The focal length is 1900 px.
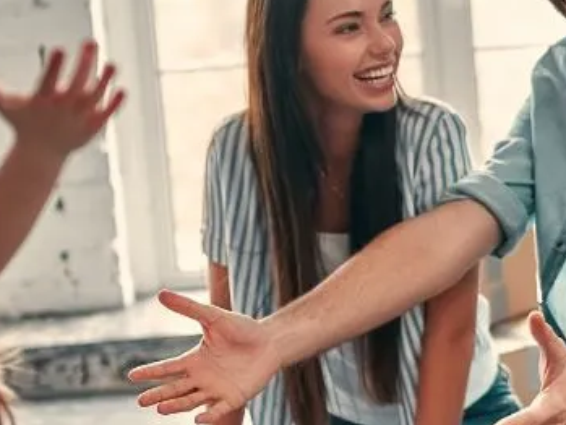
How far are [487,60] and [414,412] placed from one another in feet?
6.88

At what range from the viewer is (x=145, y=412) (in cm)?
400

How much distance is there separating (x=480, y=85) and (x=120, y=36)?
86cm

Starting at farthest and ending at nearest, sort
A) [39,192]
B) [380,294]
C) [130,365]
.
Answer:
[130,365] → [380,294] → [39,192]

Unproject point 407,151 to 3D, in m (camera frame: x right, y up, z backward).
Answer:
(0.17, 0.08, -2.53)

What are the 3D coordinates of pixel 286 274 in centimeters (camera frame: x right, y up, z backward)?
(0, -8, -254)

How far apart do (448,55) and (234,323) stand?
2592 mm

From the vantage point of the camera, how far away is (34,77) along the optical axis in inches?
171

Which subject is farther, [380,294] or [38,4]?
[38,4]

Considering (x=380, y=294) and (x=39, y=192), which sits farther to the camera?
(x=380, y=294)

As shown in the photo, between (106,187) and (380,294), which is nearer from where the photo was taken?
(380,294)

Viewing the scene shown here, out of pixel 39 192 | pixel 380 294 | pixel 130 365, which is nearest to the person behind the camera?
pixel 39 192

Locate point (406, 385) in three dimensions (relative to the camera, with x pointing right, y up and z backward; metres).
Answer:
(0.16, -0.23, -2.53)

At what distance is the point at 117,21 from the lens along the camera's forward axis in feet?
14.8

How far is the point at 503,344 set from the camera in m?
3.30

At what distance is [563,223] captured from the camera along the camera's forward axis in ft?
8.05

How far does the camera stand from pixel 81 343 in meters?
4.20

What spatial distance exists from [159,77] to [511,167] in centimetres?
221

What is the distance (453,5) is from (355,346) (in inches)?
78.2

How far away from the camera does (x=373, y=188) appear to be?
2.53m

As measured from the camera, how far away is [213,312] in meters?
1.92

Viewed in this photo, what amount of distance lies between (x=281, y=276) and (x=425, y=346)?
0.22 meters

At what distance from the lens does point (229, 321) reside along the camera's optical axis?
196 cm
